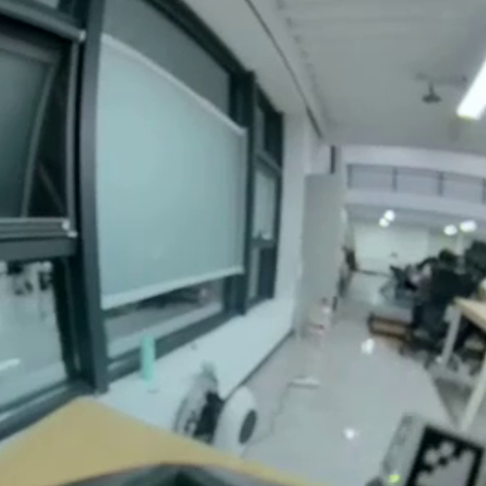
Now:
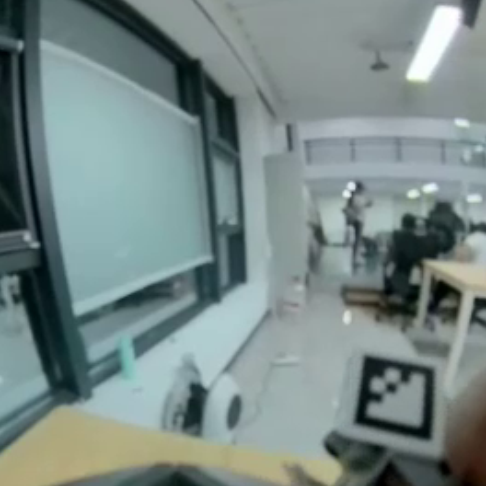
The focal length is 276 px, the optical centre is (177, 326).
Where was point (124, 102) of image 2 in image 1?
[175, 104]
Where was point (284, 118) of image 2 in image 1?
[330, 140]
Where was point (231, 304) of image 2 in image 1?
[255, 318]
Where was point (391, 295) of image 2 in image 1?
[417, 329]
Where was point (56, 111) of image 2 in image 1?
[108, 105]
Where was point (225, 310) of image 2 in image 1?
[249, 323]
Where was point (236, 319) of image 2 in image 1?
[259, 333]
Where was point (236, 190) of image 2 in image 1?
[275, 205]
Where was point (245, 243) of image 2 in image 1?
[277, 259]
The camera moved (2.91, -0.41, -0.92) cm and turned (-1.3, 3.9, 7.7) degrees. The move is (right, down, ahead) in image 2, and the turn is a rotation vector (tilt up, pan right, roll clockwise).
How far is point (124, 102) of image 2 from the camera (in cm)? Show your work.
In image 1: (175, 104)
Lens distortion: too large to triangulate
Depth ≈ 130.0 cm
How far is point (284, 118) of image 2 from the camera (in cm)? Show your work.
In image 1: (330, 140)
Lens distortion: too large to triangulate
Depth ≈ 280.8 cm
